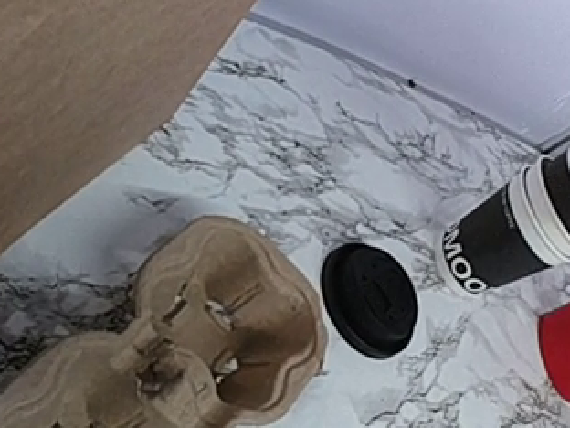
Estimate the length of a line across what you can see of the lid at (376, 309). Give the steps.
True size ~ 8.7 cm
Endpoints: (338, 248), (402, 350)
Size in pixels = sqrt((402 - 338)**2 + (350 - 248)**2) = 120 px
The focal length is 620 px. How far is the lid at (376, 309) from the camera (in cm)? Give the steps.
Distance from the camera = focal length * true size / size in pixels = 620 * 8.7 / 120 = 45.0 cm
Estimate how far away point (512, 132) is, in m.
0.816
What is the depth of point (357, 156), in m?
0.522
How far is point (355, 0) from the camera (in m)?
0.567
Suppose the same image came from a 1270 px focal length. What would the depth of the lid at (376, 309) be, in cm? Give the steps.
Distance from the camera = focal length * true size / size in pixels = 1270 * 8.7 / 120 = 92.1 cm
